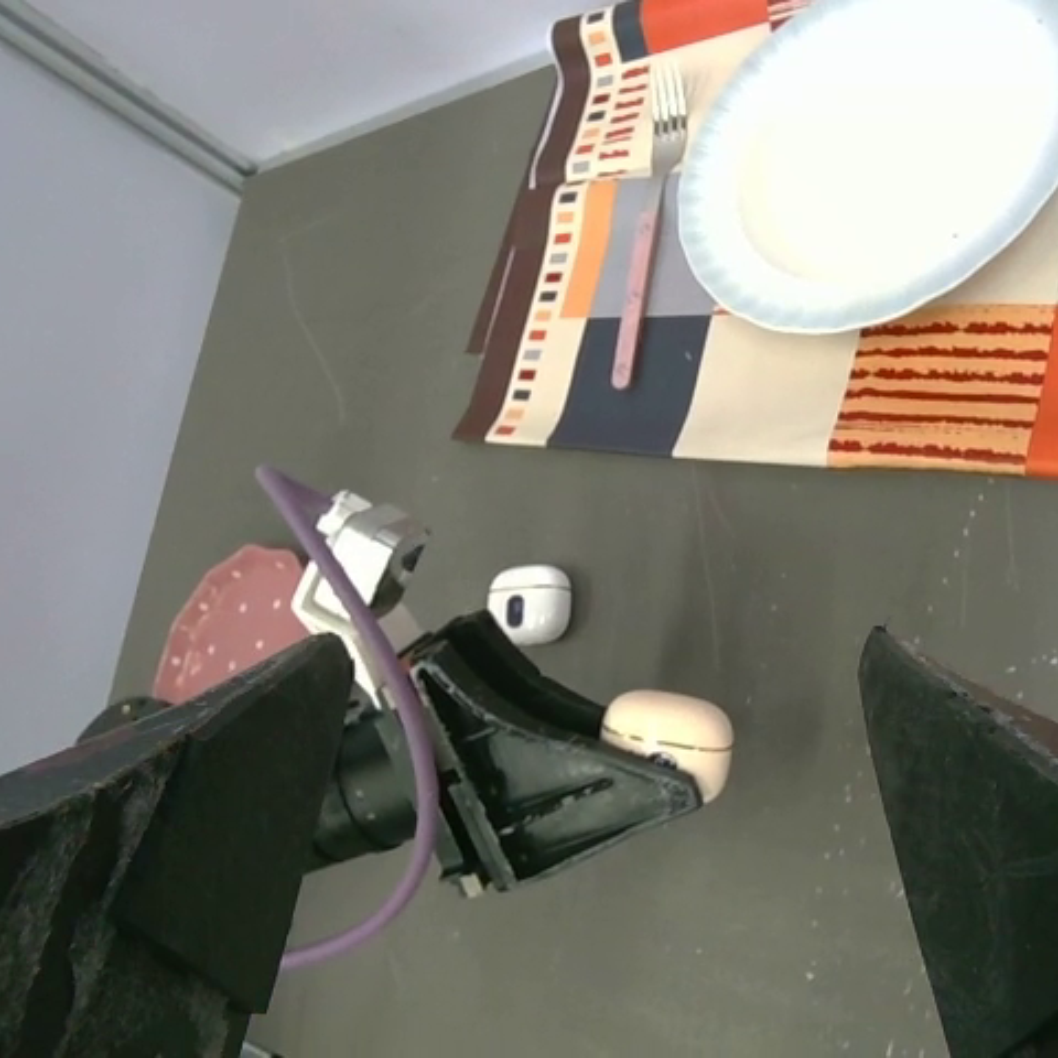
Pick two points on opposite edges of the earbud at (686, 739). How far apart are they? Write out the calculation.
Real span ≈ 5.1 cm
Endpoints: (618, 698), (727, 764)
Span in pixels = √((727 - 618)² + (764 - 698)²) = 127 px
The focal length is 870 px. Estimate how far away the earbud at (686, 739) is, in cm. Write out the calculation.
Depth = focal length × real span / span in pixels = 870 × 5.1 / 127 = 34.9 cm
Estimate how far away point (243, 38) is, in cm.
70.8
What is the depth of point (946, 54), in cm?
43.4
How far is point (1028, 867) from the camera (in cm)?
9.0
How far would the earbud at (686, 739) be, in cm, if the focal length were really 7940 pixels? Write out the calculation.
Depth = focal length × real span / span in pixels = 7940 × 5.1 / 127 = 318.9 cm
